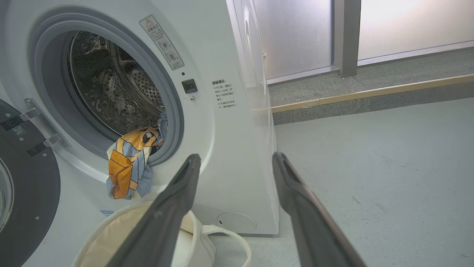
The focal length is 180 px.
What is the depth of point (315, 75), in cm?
115.4
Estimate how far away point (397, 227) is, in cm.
48.2
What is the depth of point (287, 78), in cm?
120.5
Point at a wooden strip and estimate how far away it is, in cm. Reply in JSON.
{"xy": [308, 102], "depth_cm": 96.2}
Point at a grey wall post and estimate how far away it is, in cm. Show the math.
Pixel: (344, 56)
Edge pixels: (333, 38), (358, 38)
Span in pixels = 358 - 333 = 25 px
Physical span: about 14.1 cm
Distance = focal length * physical span / span in pixels = 180 * 14.1 / 25 = 101.5 cm
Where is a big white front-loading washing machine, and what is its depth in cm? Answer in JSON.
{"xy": [109, 61], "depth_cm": 58.2}
